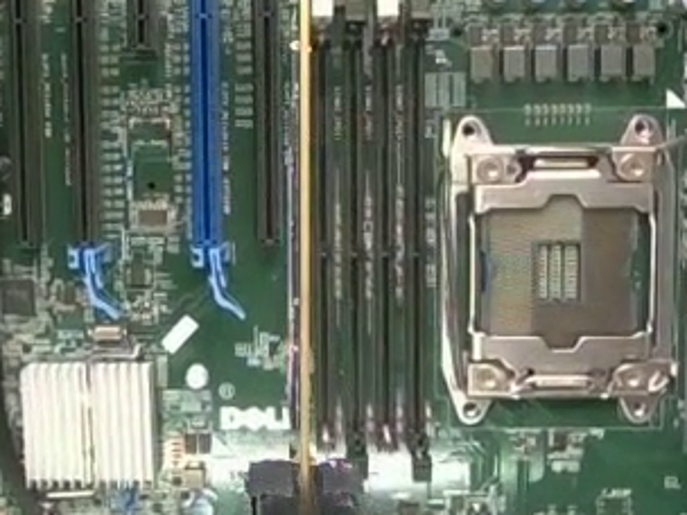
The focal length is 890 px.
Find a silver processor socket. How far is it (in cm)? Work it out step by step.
Pixel: (557, 260)
Endpoints: (556, 148), (559, 397)
Size in pixels = √((559 − 556)² + (397 − 148)²) = 249 px
True size ≈ 8.2 cm
Depth = focal length × true size ÷ size in pixels = 890 × 8.2 ÷ 249 = 29.3 cm
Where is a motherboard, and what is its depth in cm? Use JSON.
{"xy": [134, 186], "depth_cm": 30.3}
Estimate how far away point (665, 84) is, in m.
0.290
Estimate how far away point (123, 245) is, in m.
0.305
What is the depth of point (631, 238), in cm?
29.2
